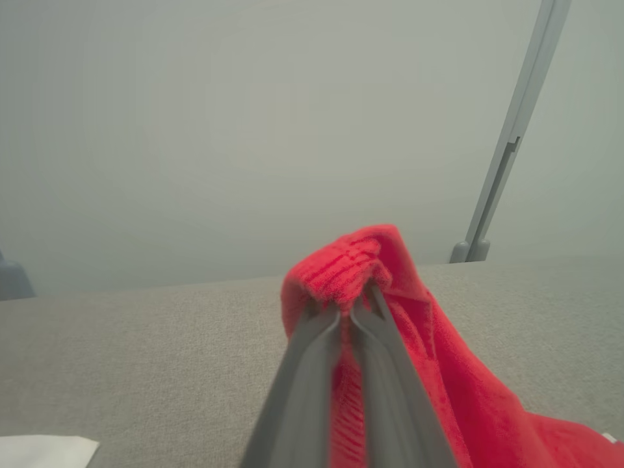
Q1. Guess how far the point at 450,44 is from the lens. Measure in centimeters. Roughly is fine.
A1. 54 cm

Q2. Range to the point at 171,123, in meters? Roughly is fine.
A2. 0.53 m

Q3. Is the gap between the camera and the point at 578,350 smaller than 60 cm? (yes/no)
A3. Yes

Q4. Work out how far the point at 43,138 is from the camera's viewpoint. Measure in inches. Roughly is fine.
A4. 20 in

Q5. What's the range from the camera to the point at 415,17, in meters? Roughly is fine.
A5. 0.51 m

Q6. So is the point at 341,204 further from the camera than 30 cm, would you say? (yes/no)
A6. Yes

